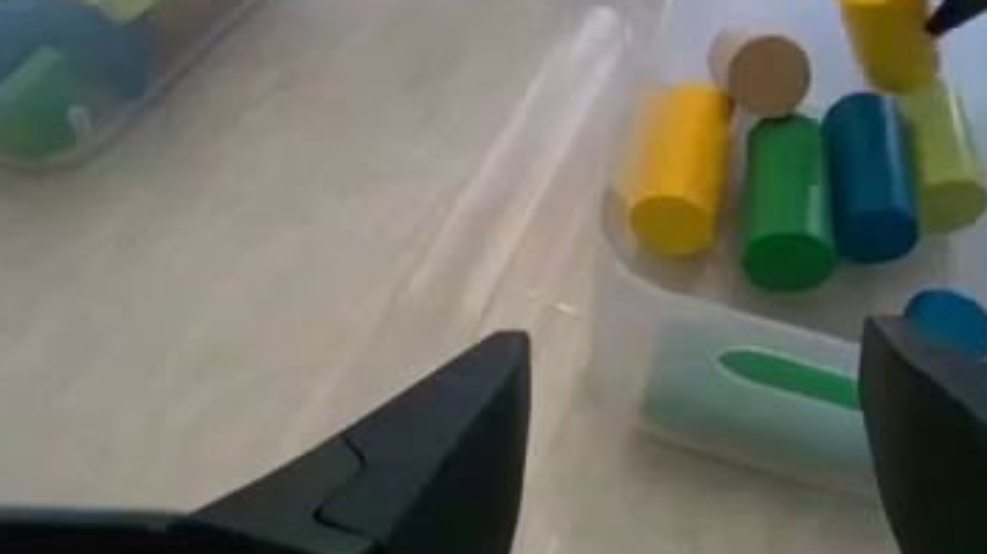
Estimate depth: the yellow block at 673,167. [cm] 31.2 cm
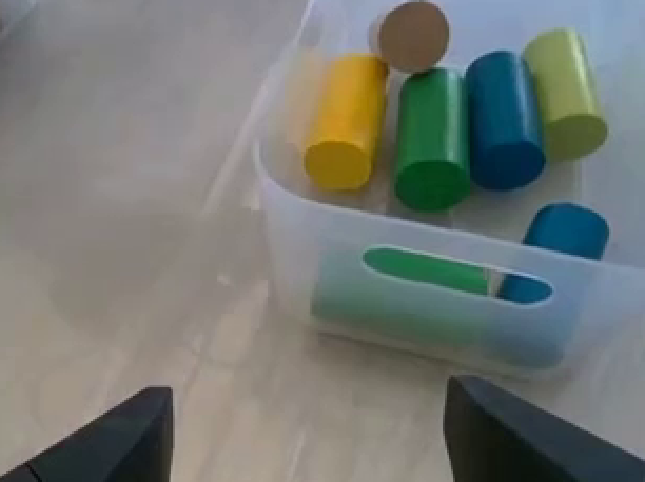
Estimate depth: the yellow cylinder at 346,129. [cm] 28.5 cm
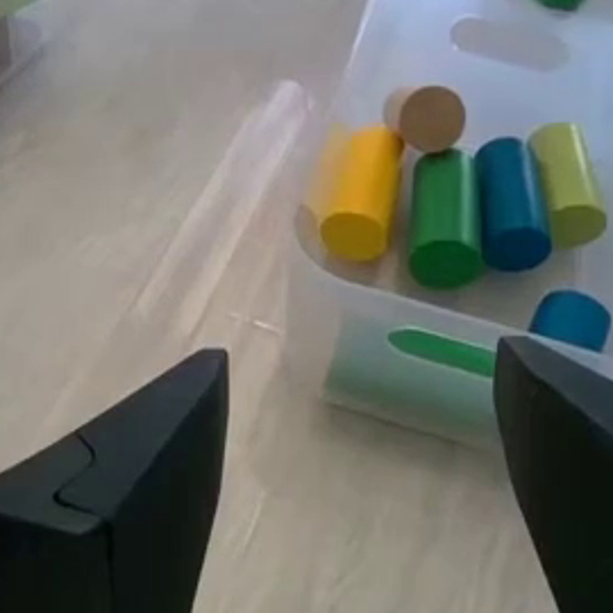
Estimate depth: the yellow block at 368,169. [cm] 32.6 cm
